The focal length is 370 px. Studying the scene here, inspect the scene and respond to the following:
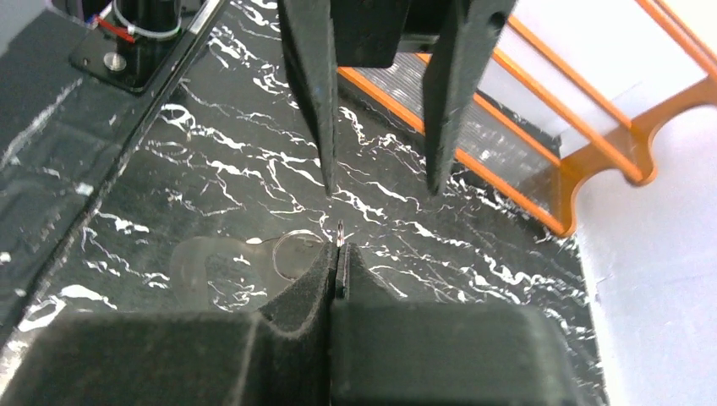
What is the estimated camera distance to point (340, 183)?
0.46m

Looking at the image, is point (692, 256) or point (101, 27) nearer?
point (101, 27)

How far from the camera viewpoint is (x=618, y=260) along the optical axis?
2.046 ft

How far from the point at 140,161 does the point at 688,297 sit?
2.374 ft

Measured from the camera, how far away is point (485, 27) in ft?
0.48

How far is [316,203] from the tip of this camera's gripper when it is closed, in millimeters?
286

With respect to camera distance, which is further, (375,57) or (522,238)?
(522,238)

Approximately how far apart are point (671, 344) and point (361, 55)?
0.61 metres

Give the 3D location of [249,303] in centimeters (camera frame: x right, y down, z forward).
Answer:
(-10.3, 9.1, 34.6)

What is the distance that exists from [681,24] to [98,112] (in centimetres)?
73.4

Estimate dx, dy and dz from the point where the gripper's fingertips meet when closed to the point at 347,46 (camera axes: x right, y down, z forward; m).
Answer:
(0.002, -0.101, 0.040)

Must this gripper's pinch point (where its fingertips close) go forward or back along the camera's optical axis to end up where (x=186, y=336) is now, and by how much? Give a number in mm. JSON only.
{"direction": "back", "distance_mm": 117}

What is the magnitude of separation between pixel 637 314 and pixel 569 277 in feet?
0.34

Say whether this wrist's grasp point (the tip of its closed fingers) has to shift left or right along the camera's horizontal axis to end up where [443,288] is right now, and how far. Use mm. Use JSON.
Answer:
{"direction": "right", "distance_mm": 117}

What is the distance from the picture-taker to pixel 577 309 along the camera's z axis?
0.60m

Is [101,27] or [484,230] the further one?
[484,230]

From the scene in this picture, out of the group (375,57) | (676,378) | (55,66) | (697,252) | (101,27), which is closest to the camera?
(375,57)

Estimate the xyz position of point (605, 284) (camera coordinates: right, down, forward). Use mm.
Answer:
(427, 135, 628)

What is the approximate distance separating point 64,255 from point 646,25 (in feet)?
2.89

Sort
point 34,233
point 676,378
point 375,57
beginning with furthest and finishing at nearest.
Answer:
point 676,378
point 34,233
point 375,57

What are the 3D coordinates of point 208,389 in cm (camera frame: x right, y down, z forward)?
(-1.3, 1.5, 3.0)

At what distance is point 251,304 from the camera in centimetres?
34.6

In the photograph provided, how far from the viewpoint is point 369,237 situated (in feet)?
1.47

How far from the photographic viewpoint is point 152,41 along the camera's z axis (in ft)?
1.33

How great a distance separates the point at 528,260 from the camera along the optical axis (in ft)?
1.92

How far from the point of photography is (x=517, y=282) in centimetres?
55.1

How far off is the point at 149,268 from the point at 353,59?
25.2 cm
